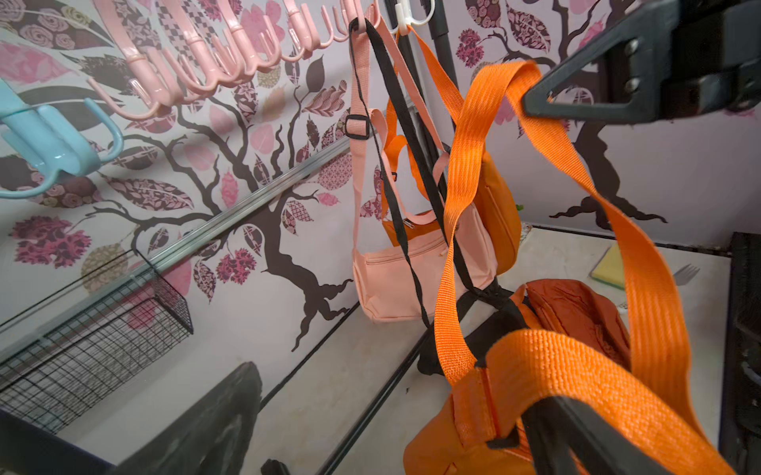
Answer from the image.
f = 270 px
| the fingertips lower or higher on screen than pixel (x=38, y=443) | higher |
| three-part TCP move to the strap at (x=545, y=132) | right 12.2 cm; up 5.8 cm; forward 14.6 cm |
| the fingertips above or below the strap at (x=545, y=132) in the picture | below |
